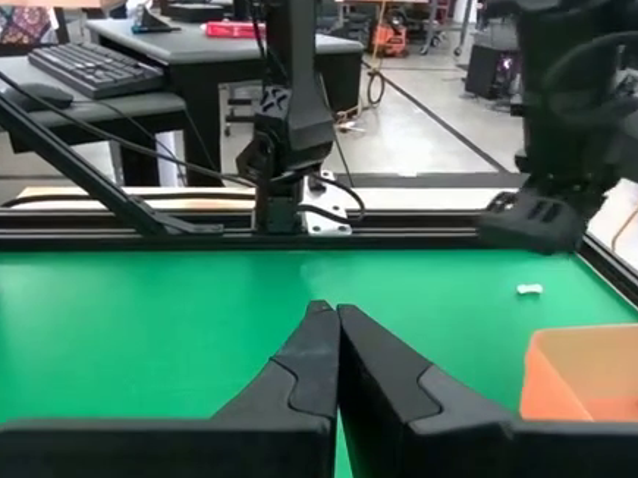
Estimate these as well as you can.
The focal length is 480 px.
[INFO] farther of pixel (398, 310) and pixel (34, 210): pixel (34, 210)
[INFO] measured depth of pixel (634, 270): 53.1 cm
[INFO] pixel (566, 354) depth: 35.9 cm
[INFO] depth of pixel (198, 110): 88.3 cm
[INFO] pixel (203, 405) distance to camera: 35.0 cm
